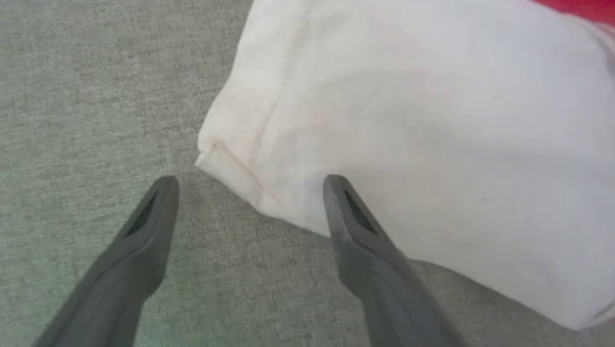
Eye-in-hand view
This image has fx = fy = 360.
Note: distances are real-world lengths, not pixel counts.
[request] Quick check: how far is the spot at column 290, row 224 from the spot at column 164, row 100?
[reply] 5.9 cm or so.
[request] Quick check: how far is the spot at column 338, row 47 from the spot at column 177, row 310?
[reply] 10.0 cm or so.
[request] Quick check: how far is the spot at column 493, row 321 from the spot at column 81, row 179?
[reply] 14.3 cm or so.
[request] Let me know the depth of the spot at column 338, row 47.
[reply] Close to 12.2 cm.
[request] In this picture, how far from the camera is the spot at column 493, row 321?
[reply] Approximately 12.5 cm.
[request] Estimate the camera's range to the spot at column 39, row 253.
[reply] Roughly 10.3 cm.
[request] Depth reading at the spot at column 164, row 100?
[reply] Looks like 11.6 cm.
